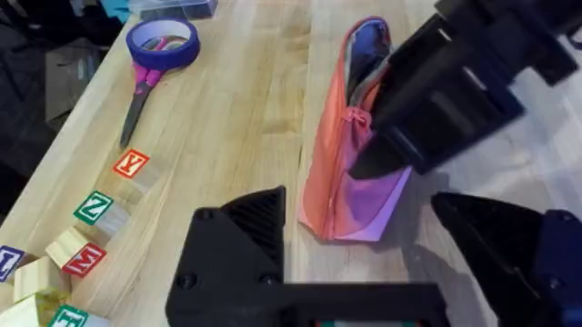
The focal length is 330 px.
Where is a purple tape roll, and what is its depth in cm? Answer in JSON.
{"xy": [162, 60], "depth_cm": 44.9}
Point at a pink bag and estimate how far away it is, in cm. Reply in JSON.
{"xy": [346, 204], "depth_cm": 25.6}
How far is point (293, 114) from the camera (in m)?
0.392
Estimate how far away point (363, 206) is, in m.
0.262
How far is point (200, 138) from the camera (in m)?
0.391
